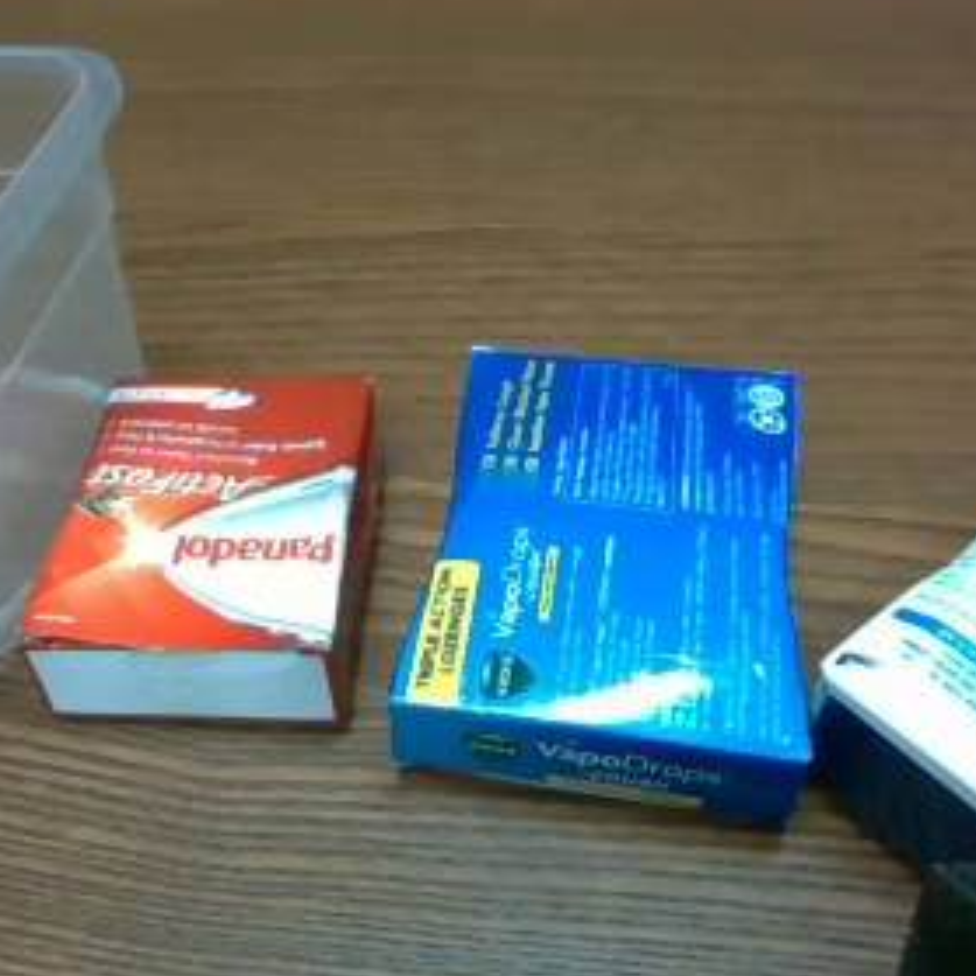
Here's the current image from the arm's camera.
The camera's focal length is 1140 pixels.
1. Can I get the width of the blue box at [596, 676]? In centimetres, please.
7.3 centimetres
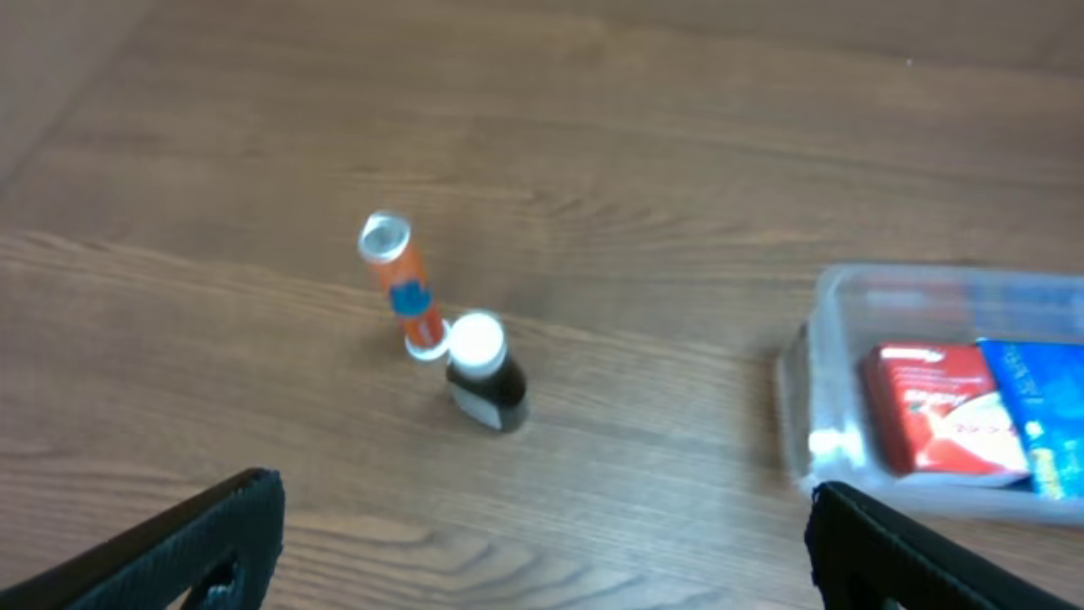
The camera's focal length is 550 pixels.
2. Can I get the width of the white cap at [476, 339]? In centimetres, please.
3.0 centimetres
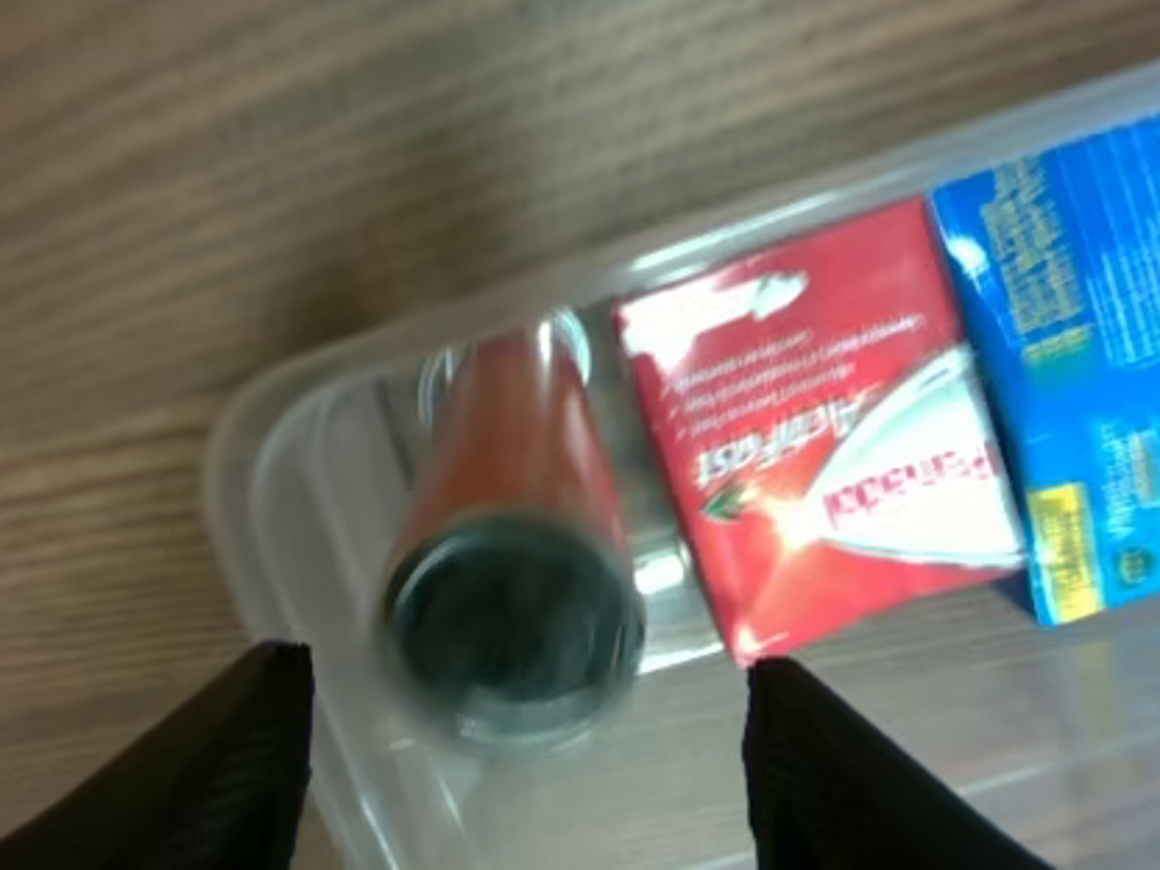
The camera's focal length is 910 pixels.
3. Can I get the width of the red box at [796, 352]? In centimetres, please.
7.0 centimetres
